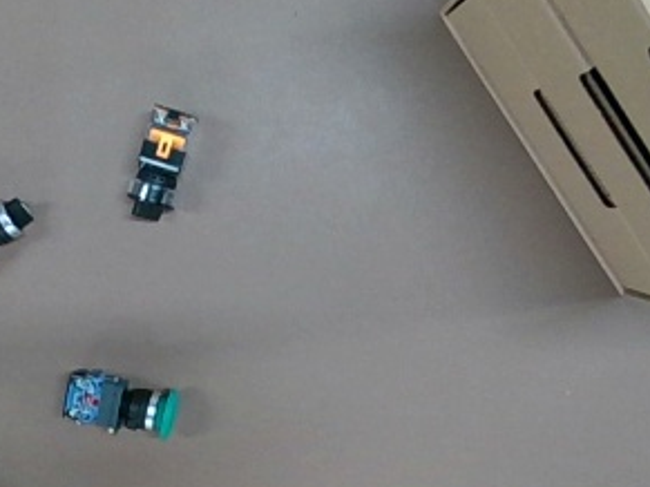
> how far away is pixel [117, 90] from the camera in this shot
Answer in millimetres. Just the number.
610
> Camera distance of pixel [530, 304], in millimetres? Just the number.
644
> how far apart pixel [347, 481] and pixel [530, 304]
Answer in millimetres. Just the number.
187
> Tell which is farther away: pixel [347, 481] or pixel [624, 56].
pixel [347, 481]
